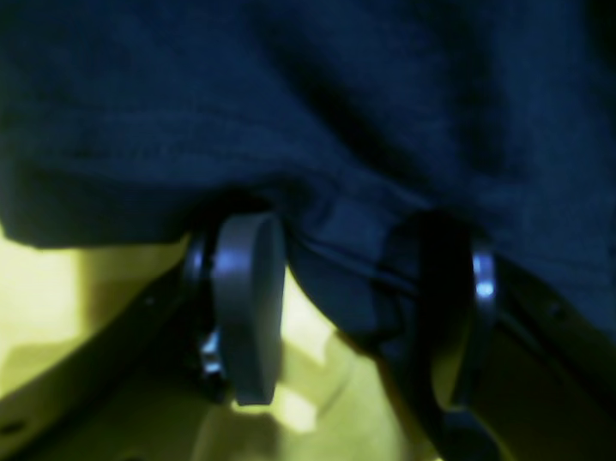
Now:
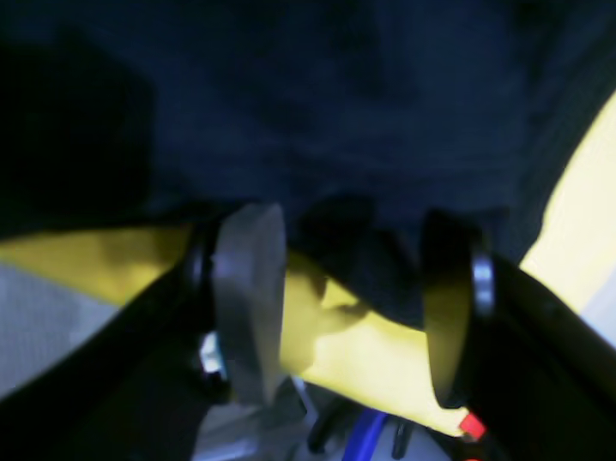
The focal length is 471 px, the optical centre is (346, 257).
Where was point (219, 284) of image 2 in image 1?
on the gripper
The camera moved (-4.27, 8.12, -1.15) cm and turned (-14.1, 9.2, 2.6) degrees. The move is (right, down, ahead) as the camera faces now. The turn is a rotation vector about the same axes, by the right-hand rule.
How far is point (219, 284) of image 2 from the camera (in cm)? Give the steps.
Match in image 1: it moves with the camera, so can't triangulate
Depth ~ 8.5 cm
